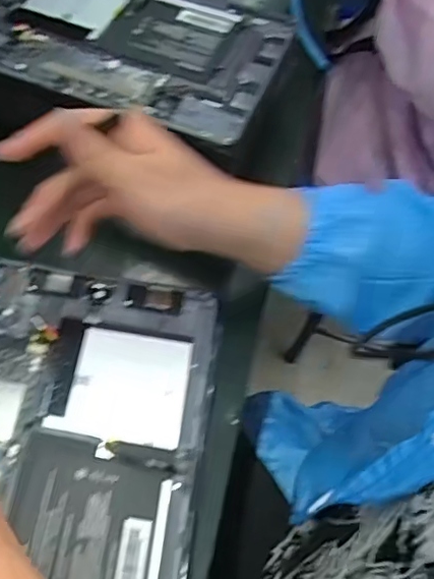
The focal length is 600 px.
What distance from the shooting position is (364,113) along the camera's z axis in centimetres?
74.9

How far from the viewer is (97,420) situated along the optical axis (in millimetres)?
370

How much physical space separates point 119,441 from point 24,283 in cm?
13.5

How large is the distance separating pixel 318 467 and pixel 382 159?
477mm

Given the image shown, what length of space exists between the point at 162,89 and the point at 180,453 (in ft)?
0.869

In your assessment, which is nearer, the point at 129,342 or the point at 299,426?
the point at 129,342

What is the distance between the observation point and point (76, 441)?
36.2cm

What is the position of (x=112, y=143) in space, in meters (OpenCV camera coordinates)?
(-0.060, -0.082, 0.342)

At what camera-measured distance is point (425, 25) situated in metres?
0.509

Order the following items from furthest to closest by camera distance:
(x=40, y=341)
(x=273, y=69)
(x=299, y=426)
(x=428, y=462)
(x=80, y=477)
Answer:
(x=299, y=426) > (x=273, y=69) > (x=40, y=341) > (x=80, y=477) > (x=428, y=462)

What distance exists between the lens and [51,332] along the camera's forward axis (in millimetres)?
399

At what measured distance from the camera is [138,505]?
348mm

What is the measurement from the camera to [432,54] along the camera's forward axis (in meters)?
0.516

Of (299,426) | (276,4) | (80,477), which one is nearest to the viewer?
(80,477)

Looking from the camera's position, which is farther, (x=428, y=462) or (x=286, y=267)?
(x=286, y=267)

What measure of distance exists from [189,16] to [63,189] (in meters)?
0.245

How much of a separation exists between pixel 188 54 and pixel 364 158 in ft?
1.202

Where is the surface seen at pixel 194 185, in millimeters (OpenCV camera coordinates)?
(-14, -60, 356)

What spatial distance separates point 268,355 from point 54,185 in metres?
0.908

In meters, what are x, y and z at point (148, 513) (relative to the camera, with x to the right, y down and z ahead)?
(-0.040, 0.131, 0.346)

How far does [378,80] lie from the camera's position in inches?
28.98

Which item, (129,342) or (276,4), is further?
(276,4)

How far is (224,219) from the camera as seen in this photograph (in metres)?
0.373
